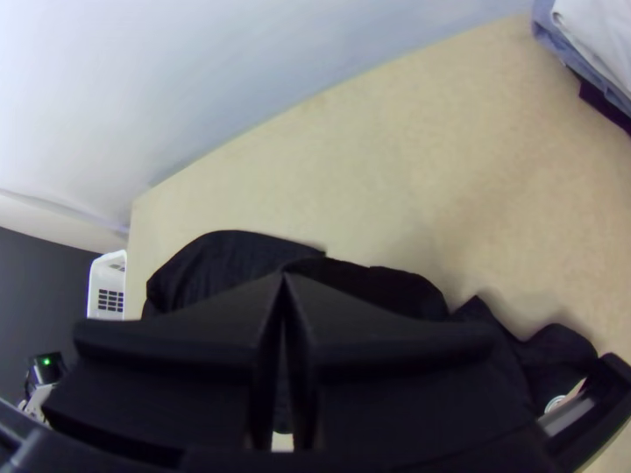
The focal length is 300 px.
From the camera's viewpoint, the closer of the point at (428, 133) and the t-shirt near (234, 258) is the point at (428, 133).
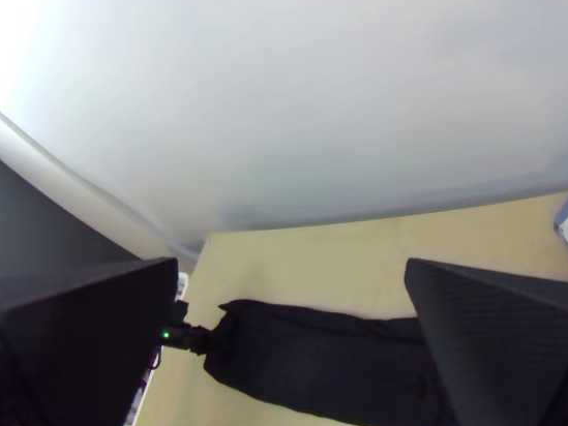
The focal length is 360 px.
From the camera's viewpoint, the closer of the point at (110, 235) and the t-shirt near (318, 364) is the t-shirt near (318, 364).
